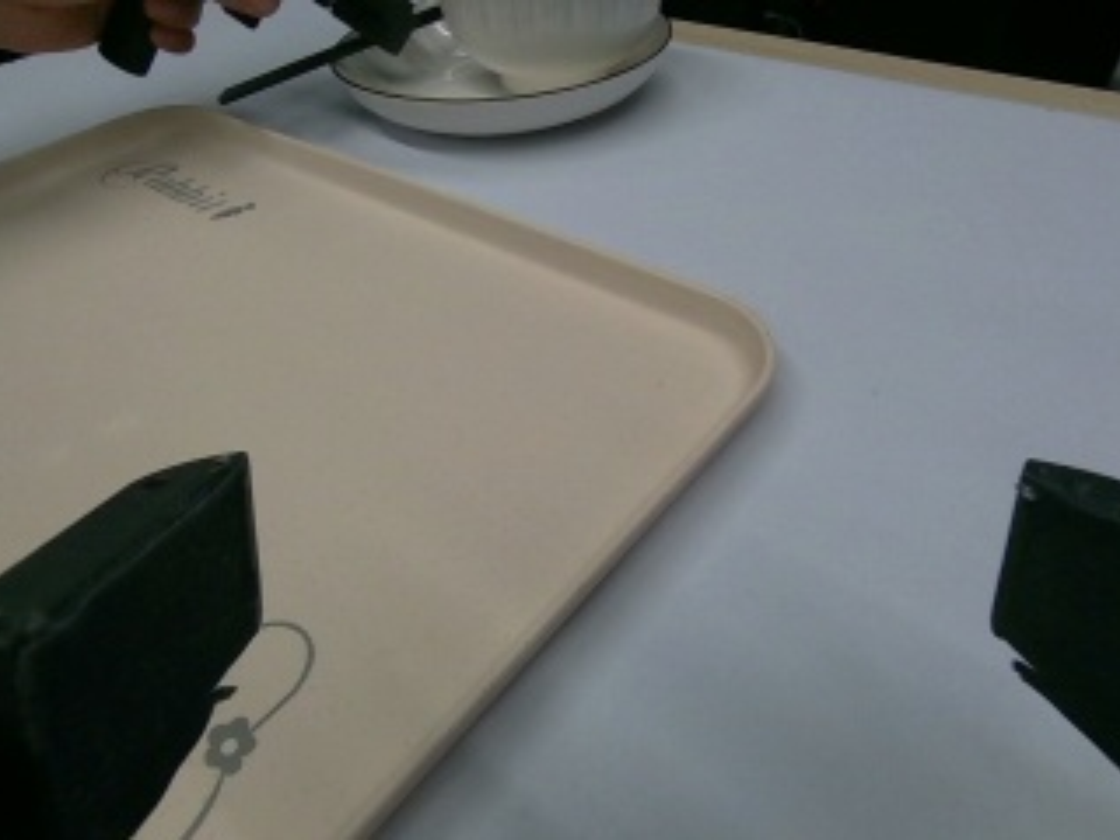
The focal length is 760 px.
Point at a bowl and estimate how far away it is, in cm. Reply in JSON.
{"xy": [547, 43], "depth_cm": 38.0}
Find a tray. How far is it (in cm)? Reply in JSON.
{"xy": [176, 292], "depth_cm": 29.4}
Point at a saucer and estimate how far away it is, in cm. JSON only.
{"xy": [421, 106], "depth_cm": 35.3}
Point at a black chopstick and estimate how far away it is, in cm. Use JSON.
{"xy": [253, 82], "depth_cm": 41.1}
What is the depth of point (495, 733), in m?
0.16
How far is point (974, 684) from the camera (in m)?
0.16
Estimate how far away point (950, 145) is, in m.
0.34
